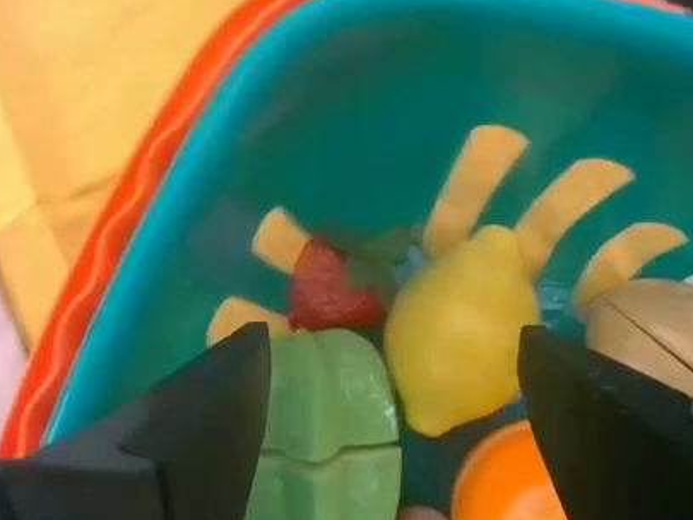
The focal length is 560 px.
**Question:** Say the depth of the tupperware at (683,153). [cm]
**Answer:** 12.2 centimetres.

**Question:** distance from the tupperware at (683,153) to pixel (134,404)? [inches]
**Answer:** 4.8 inches.

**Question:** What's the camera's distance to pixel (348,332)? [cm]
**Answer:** 16.0 centimetres.

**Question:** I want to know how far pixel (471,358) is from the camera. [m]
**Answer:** 0.144 metres.

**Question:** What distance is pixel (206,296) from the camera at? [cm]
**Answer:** 13.2 centimetres.

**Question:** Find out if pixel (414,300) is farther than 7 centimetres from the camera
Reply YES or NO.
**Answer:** YES.

